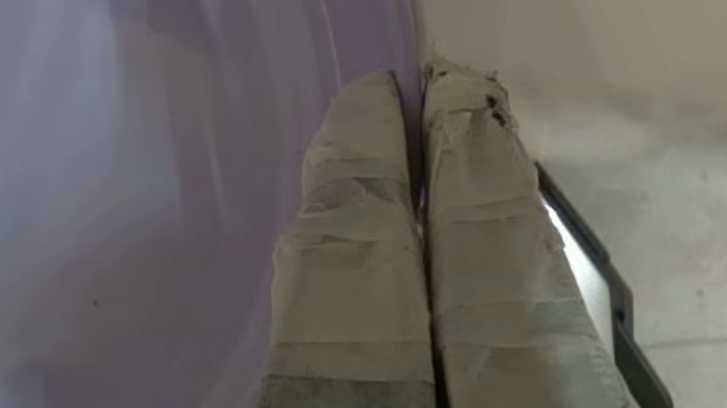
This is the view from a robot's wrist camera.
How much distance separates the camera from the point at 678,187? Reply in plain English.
Along the camera's viewing axis, the point at 678,187 is 40.6 inches out.

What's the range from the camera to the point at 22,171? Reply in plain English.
The distance between the lens and the point at 22,171 is 7.3 inches.

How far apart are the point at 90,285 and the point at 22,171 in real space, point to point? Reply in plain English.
Measured in 3D, the distance from the point at 90,285 to the point at 22,171 is 1.1 inches.

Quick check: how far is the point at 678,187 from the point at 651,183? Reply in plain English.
The point at 651,183 lies at a distance from the point at 678,187 of about 1.2 inches.

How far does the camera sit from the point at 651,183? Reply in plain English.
The camera is separated from the point at 651,183 by 41.0 inches.

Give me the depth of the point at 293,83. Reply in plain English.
The distance between the lens and the point at 293,83 is 6.4 inches.

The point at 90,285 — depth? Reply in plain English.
Measured from the camera, the point at 90,285 is 7.3 inches away.

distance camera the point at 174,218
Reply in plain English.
The point at 174,218 is at a depth of 7.0 inches.

